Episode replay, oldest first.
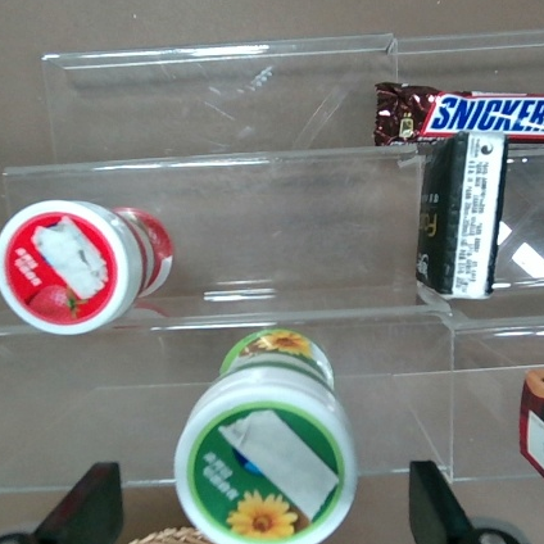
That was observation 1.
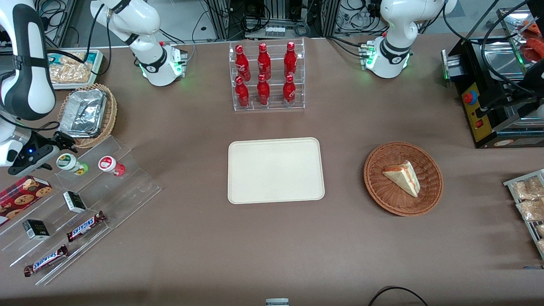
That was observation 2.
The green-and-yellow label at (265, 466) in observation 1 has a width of 4.5 cm.
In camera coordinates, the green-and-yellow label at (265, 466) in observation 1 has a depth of 14.3 cm.
